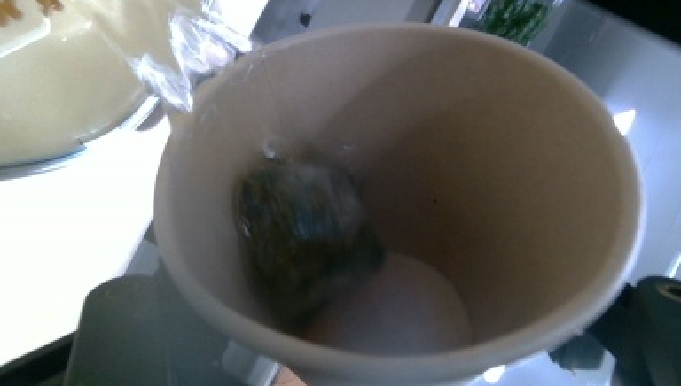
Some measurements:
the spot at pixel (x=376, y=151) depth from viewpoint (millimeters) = 132
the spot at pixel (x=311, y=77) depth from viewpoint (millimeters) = 99
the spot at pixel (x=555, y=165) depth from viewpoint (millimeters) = 84
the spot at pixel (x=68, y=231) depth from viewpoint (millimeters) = 290
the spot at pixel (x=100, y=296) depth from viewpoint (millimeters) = 63
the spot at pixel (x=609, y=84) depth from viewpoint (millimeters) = 1807
